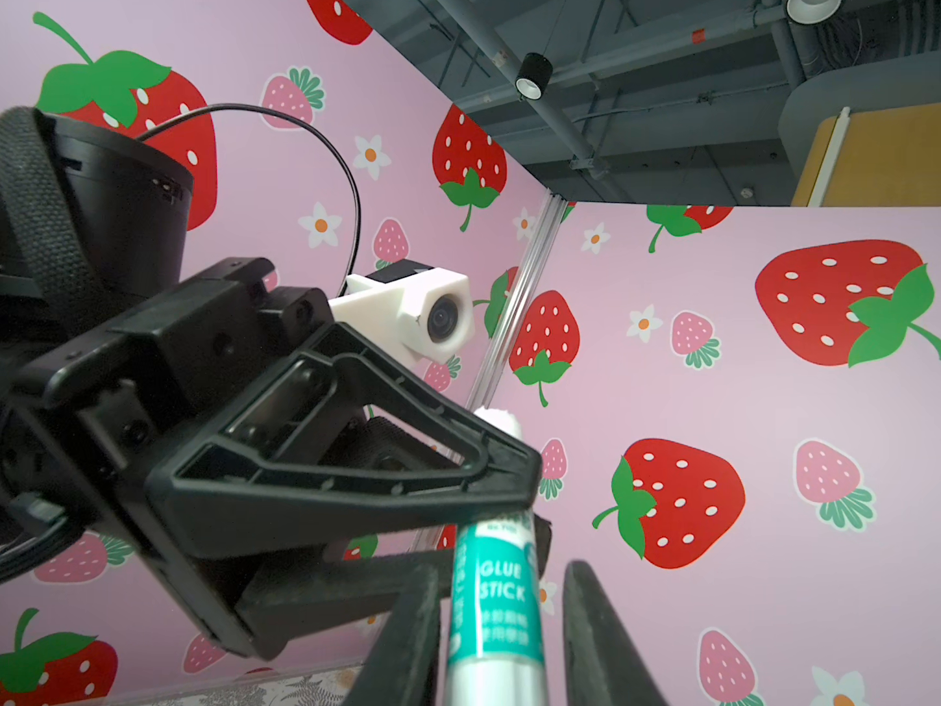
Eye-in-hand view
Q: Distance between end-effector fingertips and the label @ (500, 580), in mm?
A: About 14 millimetres
